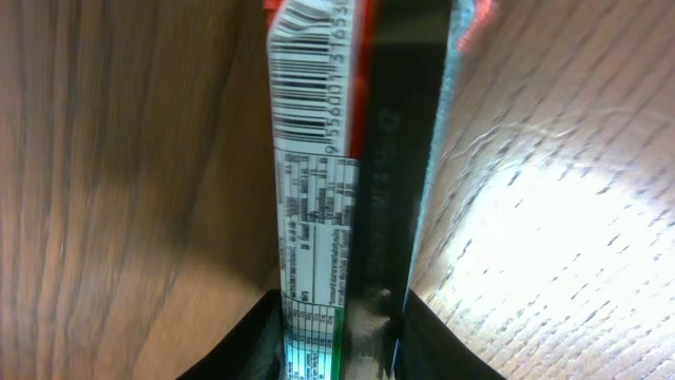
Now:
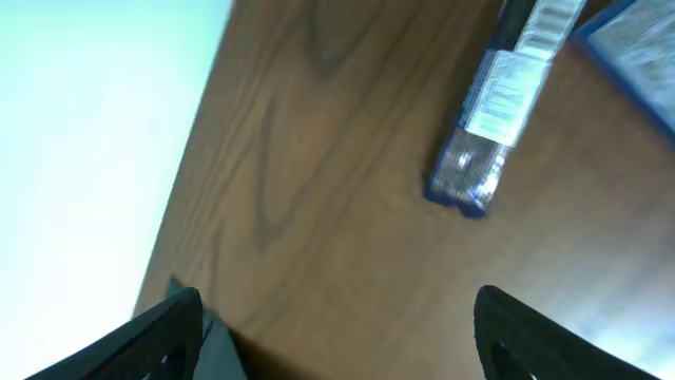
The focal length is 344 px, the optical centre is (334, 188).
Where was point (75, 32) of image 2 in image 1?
out of view
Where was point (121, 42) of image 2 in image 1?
out of view
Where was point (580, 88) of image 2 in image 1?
out of view
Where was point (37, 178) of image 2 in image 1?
out of view
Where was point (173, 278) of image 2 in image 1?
out of view
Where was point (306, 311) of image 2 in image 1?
out of view
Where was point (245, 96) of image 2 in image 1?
out of view
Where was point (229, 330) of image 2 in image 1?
out of view
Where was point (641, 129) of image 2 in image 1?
out of view
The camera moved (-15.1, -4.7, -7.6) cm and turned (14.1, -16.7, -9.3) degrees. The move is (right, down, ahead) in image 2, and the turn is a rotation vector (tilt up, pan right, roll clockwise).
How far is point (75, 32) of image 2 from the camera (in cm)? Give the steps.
Same point in image 1: out of view, so can't triangulate
Estimated depth ≈ 19.5 cm
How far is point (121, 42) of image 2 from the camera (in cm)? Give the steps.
Same point in image 1: out of view, so can't triangulate
Estimated depth ≈ 21.6 cm
